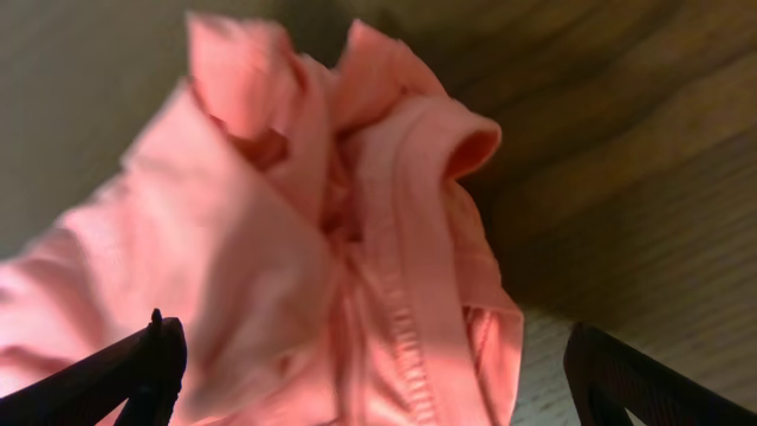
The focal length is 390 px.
<question>How far is the pink garment near (282, 223) in front of your fingers, counting only the direction they point (cm)?</question>
<answer>2.8 centimeters</answer>
<question>Which way to the pink garment near (282, 223) from the tool tip, left or right?</question>
<answer>left</answer>
